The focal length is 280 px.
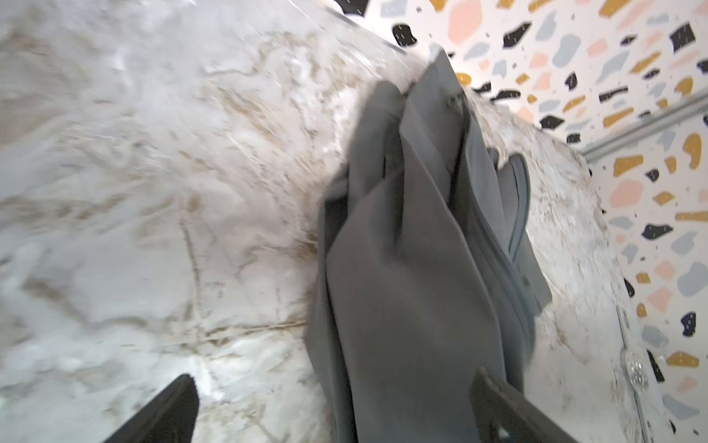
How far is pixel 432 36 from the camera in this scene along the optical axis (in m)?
0.47

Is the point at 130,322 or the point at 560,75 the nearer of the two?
the point at 130,322

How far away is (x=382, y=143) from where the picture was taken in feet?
1.06

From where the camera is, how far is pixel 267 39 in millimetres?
308

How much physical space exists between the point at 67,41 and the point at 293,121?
18.3cm

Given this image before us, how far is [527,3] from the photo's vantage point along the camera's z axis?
0.43 m

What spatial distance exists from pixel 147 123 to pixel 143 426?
22.5 cm

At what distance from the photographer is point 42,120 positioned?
179 millimetres

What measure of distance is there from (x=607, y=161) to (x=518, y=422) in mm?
856

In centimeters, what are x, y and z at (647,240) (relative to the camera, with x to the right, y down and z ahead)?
(60.6, 3.8, 62.9)

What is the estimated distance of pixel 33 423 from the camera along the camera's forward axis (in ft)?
0.44

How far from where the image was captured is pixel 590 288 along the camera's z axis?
507 millimetres

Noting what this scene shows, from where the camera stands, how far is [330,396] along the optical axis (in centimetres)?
21.6

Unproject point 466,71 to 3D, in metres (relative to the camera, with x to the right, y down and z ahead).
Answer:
(0.198, -0.249, 0.524)

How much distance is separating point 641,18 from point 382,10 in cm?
38.6

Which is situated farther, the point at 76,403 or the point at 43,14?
the point at 43,14

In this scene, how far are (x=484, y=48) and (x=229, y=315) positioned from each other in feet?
1.76

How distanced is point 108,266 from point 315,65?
0.28 metres

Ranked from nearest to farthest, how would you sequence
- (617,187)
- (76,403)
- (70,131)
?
(76,403), (70,131), (617,187)

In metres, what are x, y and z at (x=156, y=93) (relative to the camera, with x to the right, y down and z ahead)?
(-0.168, -0.101, 0.226)

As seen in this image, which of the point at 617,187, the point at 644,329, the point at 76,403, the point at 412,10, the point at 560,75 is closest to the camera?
the point at 76,403

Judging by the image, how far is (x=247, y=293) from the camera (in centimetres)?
21.5

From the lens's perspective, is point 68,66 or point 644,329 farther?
point 644,329
